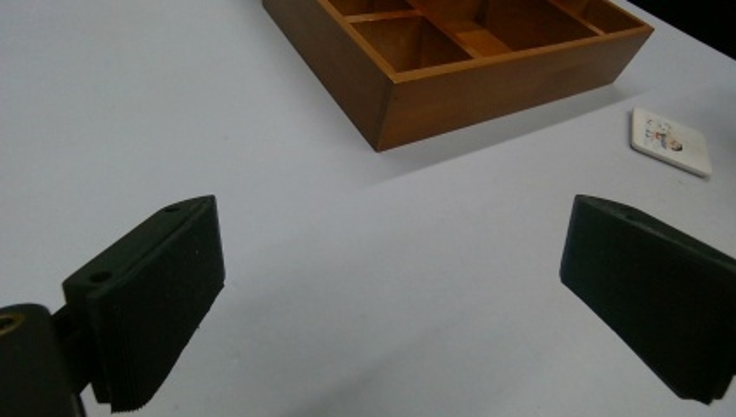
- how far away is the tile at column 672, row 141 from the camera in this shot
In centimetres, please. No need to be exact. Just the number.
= 29
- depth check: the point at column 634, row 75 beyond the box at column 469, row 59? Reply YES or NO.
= YES
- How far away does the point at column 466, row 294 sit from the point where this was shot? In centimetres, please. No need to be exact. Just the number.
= 18
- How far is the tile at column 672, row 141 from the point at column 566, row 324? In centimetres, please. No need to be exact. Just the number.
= 21
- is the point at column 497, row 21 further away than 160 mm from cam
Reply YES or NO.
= YES
